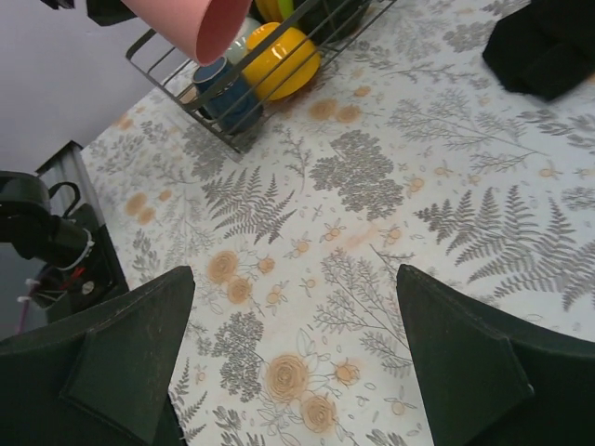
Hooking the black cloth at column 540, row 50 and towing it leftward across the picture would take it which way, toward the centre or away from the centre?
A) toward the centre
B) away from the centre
A
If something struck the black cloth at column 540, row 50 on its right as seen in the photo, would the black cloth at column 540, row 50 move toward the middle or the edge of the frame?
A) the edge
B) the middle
B
